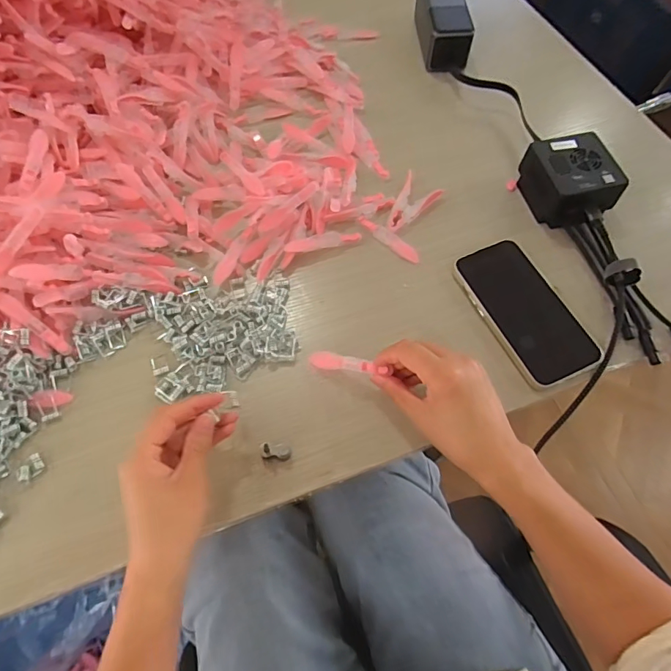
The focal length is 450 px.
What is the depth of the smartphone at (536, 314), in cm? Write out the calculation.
Edges: (478, 249), (571, 378)
Physical size across the view ≈ 14.4 cm
Size in the image = √((571 - 478)² + (378 - 249)²) = 159 px
Distance from the camera = focal length · physical size / size in the image = 450 · 14.4 / 159 = 40.8 cm
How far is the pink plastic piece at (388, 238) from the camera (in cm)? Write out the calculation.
Edges: (359, 217), (418, 262)
Physical size across the view ≈ 7.5 cm
Size in the image = √((418 - 359)² + (262 - 217)²) = 74 px
Distance from the camera = focal length · physical size / size in the image = 450 · 7.5 / 74 = 45.6 cm
